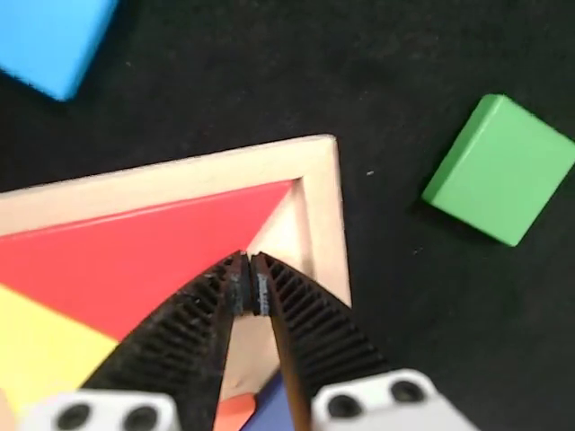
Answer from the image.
Question: How much is the distance from the red triangle at pixel [136, 250] to the spot at [353, 125]? Use cm. Round it. Say it as you would aloud.
Answer: Seven centimetres.

Question: Would the spot at [181, 179] be more than 7 centimetres from the camera in this shot? Reply YES or NO.
Answer: YES.

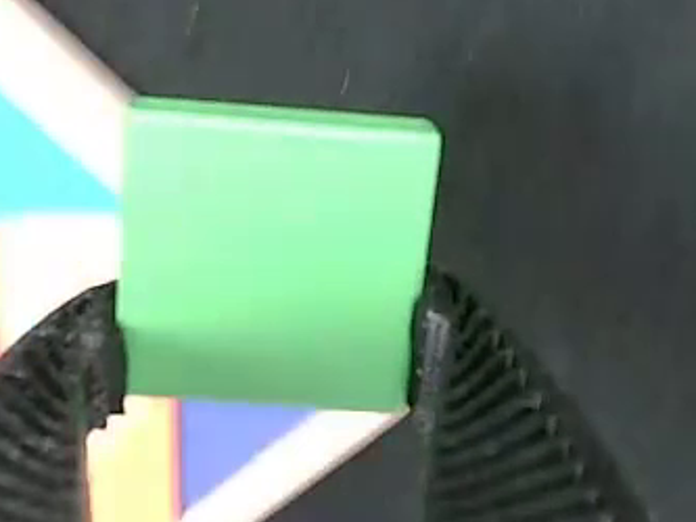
Question: How much is the distance from the spot at [460, 422] to the green square at pixel [281, 253]? Use cm. Round it. Say it as you would aloud.
Answer: Three centimetres.

Question: Would the spot at [460, 422] be more than 5 centimetres from the camera in this shot? Reply YES or NO.
Answer: YES.

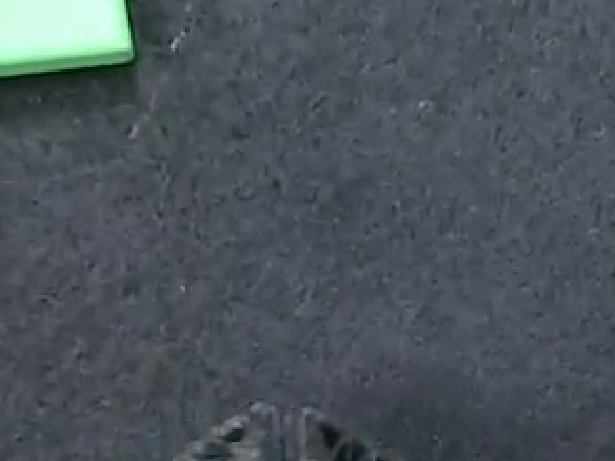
Question: How much is the distance from the spot at [567, 121] to the spot at [304, 112]? Use cm. Round it. Say it as you would aloud.
Answer: Four centimetres.

Question: Would the spot at [567, 121] be more than 7.3 centimetres from the camera in this shot? Reply YES or NO.
Answer: YES.

